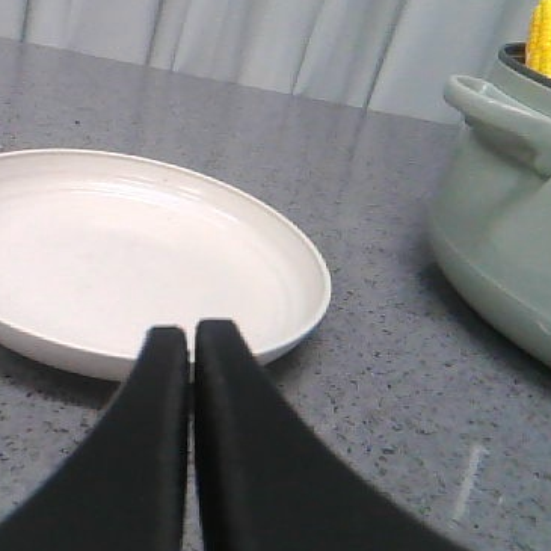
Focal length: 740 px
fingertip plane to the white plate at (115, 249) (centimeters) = 23.9
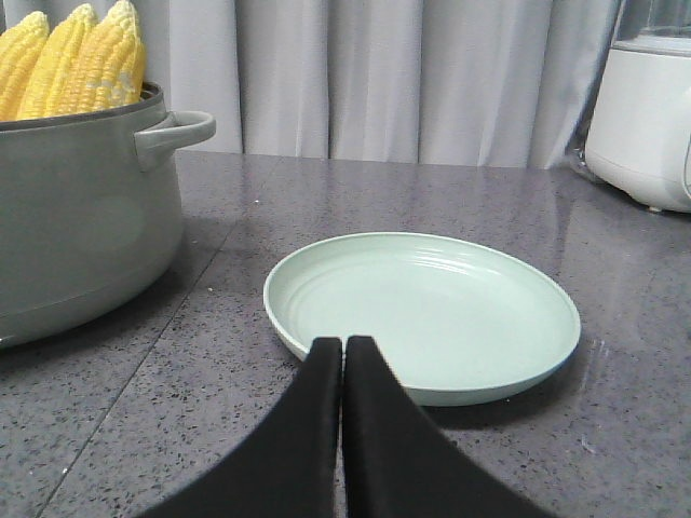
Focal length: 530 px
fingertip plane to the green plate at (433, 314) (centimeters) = 22.0
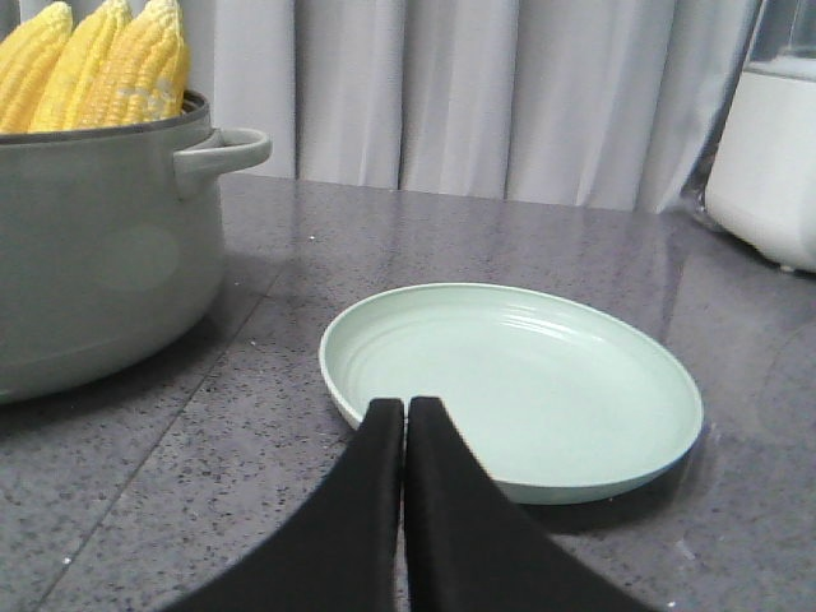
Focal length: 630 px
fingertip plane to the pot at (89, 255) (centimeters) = 17.2
